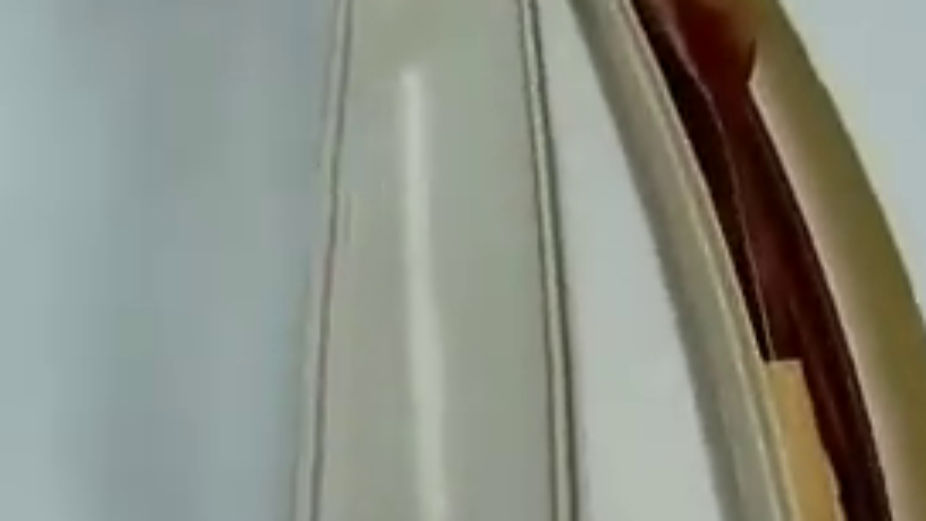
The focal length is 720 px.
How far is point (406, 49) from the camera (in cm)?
18.0
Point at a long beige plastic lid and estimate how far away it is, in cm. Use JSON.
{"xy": [434, 444], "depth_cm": 14.3}
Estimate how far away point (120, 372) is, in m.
0.148
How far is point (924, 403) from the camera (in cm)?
12.9
